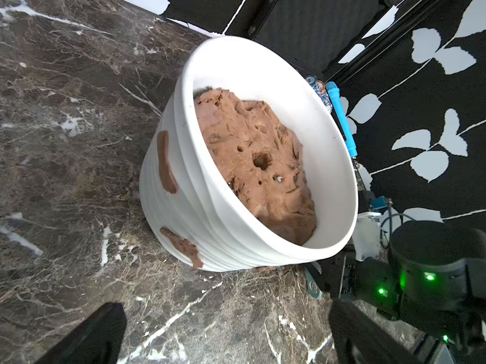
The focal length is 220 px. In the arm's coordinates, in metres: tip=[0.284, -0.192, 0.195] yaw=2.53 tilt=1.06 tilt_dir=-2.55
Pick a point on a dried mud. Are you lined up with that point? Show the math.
Dried mud: pixel (166, 162)
Where the gripper would land, going straight down: (135, 310)
Offset right in the image ≈ -0.023 m, after correcting for the viewing angle (in raw pixels, the point is right of the landing spot)
Offset up in the image ≈ 0.089 m
Image right, in the arm's axes = (cos(yaw), sin(yaw)) = (cos(2.53), sin(2.53)) = (-0.819, 0.574)
Image up, in the arm's axes = (-sin(yaw), cos(yaw)) = (-0.574, -0.819)
Move = offset right × image right + offset up × image up = -0.023 × (-0.819, 0.574) + 0.089 × (-0.574, -0.819) = (-0.032, -0.086) m
Goal = tip + move = (0.284, -0.192) + (-0.032, -0.086) = (0.252, -0.278) m
Distance to move = √((-0.032)² + (-0.086)²) = 0.092 m
Lined up (within 0.02 m)? 0.092 ≥ 0.02, so no
